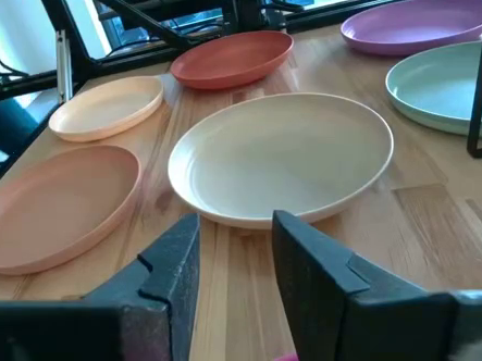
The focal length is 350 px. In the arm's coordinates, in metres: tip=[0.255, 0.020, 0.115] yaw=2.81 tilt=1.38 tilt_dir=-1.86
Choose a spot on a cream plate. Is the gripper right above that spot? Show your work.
Cream plate: at (283, 154)
Spot straight below the gripper: below the picture
Error right in the picture ≈ 0.045 m
Error up in the picture ≈ 0.227 m
Picture right, in the arm's axes = (cos(yaw), sin(yaw)) = (cos(2.81), sin(2.81)) = (-0.946, 0.326)
Picture up, in the arm's axes = (-sin(yaw), cos(yaw)) = (-0.326, -0.946)
Move = error right × picture right + error up × picture up = 0.045 × (-0.946, 0.326) + 0.227 × (-0.326, -0.946) = (-0.117, -0.200) m
Goal = tip + move = (0.255, 0.020) + (-0.117, -0.200) = (0.138, -0.180) m
Length of the move = √((-0.117)² + (-0.200)²) = 0.232 m
Lined up (within 0.02 m)? 0.232 ≥ 0.02, so no
